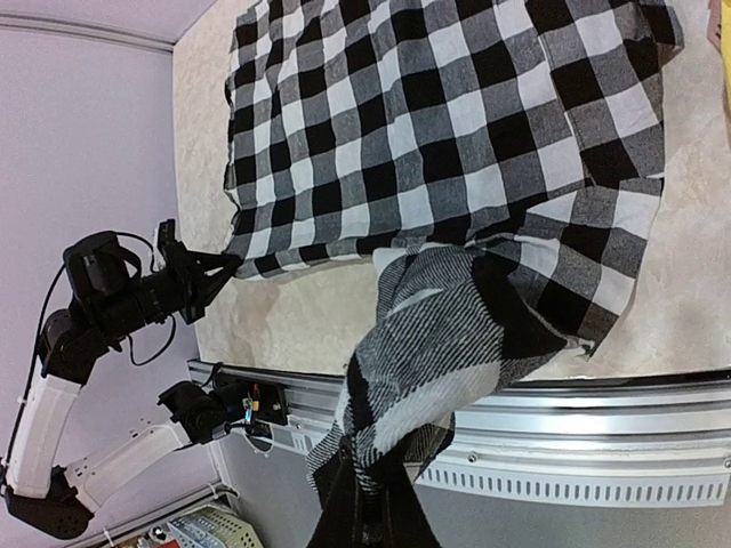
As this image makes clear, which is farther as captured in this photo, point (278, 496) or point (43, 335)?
point (278, 496)

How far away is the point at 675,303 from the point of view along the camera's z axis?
25.8 centimetres

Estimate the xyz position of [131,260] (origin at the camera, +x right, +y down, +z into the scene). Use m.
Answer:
(-0.284, -0.014, 0.412)

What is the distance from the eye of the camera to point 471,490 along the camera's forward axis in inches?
15.34

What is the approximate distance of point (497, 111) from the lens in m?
0.331

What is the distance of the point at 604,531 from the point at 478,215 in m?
0.362

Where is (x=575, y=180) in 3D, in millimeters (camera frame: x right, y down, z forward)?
(179, -79, 298)

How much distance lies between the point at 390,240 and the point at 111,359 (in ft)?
1.935

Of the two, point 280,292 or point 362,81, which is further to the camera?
point 280,292

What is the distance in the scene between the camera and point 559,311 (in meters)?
0.290

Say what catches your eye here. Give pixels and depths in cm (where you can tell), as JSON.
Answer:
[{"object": "shirt", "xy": [423, 378]}, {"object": "pale perforated crate", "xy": [211, 531], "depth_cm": 63.3}]

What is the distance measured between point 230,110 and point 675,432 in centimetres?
71.3

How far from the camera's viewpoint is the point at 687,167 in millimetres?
241

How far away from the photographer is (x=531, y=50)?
0.983 ft

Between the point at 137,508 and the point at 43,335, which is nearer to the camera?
the point at 43,335

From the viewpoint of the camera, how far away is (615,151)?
10.74 inches

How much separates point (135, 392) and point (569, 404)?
0.735 meters

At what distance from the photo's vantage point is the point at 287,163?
49.9 centimetres
